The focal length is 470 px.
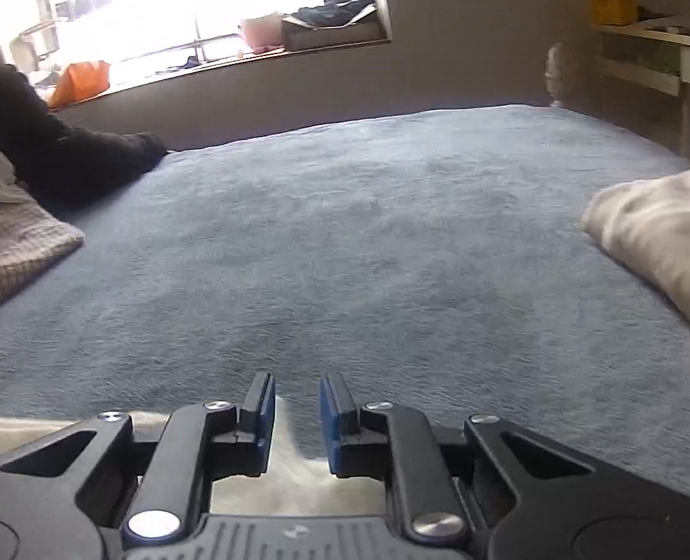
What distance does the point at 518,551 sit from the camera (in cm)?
5.1

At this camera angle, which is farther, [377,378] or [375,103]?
[375,103]

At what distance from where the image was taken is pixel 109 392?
298 mm

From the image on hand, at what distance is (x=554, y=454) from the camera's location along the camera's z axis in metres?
0.077

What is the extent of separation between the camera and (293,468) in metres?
0.204

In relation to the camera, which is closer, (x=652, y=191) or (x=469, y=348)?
(x=469, y=348)

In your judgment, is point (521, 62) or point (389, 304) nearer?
point (389, 304)

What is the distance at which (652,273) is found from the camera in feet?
1.020

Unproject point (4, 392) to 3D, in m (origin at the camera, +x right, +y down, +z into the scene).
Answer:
(-0.268, 0.092, 0.306)

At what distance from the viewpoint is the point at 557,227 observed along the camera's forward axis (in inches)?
16.91

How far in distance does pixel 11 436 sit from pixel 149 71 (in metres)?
2.341

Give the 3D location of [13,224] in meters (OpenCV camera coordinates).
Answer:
(-0.458, -0.076, 0.552)

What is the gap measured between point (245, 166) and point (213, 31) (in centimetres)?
178.2

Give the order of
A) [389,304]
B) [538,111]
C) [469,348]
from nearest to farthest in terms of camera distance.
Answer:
[469,348]
[389,304]
[538,111]

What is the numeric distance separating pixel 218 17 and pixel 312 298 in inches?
87.79

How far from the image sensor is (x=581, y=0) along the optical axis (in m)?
1.326

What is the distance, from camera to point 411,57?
4.945ft

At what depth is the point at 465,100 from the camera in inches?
61.11

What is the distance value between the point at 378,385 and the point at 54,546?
0.246 metres

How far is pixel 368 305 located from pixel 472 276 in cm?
8.7

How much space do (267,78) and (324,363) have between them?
1490mm

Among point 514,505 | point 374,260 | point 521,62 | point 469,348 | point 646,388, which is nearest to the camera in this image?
point 514,505

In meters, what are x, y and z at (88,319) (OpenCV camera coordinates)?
(-0.231, 0.037, 0.391)
